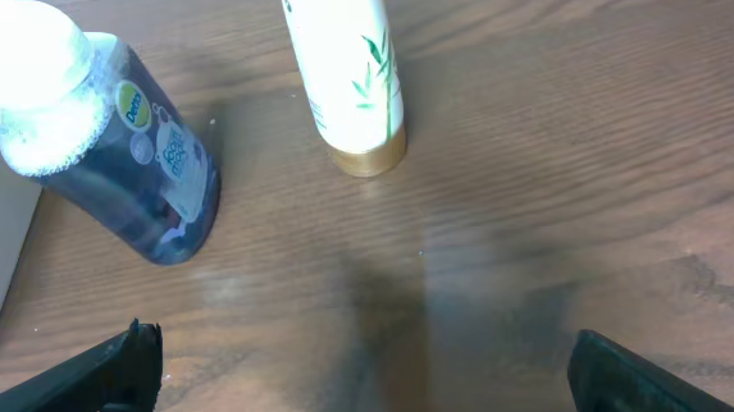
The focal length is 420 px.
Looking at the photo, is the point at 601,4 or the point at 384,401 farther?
the point at 601,4

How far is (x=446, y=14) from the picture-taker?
0.315m

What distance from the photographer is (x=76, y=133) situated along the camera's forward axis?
6.60 inches

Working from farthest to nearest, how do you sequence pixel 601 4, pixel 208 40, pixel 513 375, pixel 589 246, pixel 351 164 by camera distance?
pixel 208 40 → pixel 601 4 → pixel 351 164 → pixel 589 246 → pixel 513 375

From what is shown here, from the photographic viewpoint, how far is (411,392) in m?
0.181

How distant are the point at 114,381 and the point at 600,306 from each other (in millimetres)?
189

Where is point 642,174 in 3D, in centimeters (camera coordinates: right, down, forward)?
(14.5, -1.7, 21.8)

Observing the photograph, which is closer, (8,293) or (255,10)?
(8,293)

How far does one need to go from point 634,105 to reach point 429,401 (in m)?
0.203

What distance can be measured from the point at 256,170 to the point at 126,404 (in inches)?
7.56

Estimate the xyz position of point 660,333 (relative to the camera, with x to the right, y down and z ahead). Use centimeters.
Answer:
(12.6, 5.5, 17.7)

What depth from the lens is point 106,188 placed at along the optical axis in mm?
184

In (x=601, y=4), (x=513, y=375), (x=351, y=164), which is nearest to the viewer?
(x=513, y=375)

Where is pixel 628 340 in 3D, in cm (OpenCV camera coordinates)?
(11.3, 5.8, 17.8)

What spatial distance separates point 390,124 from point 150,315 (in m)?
0.165

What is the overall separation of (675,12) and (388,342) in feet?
0.942

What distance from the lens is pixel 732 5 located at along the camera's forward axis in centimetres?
27.1

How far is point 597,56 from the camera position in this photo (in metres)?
0.267

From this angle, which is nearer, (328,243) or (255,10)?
(328,243)

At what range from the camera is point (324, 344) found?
0.650 ft

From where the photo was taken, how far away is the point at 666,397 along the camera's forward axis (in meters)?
0.066

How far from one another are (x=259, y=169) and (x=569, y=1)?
0.824 feet

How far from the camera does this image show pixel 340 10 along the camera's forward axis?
17.0 centimetres
